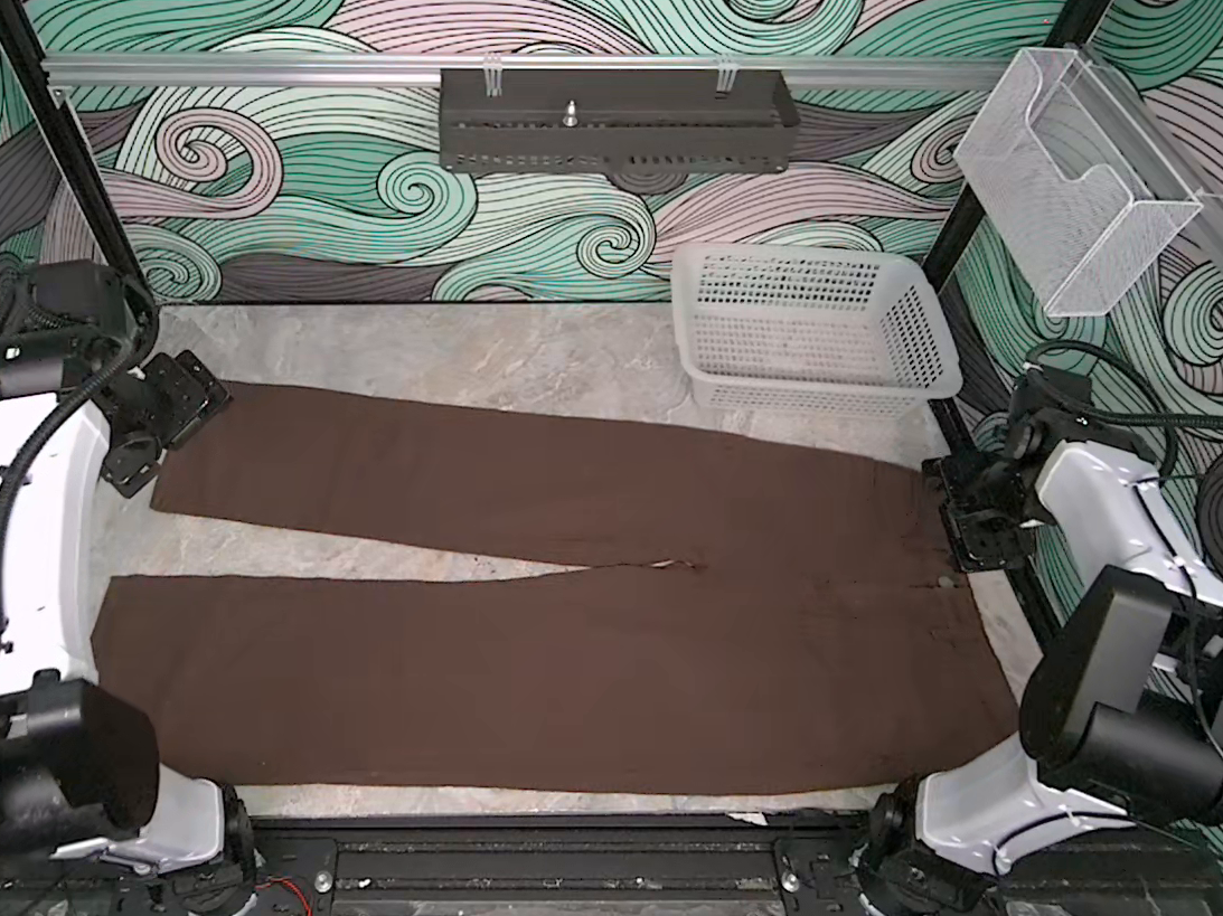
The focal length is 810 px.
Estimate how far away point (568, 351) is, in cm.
119.7
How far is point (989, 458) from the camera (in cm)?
81.9
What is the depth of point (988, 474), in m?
0.751
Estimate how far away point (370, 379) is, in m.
1.161
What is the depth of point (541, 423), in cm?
111.7
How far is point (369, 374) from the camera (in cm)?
117.2
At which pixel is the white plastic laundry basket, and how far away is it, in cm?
(760, 332), 121.6 cm
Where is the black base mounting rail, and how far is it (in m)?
(817, 865), 0.753 m
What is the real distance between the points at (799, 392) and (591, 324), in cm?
32.4
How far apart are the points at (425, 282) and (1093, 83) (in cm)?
86.3
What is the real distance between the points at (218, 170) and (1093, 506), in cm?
103.6
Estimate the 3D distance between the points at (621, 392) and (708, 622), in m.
0.351
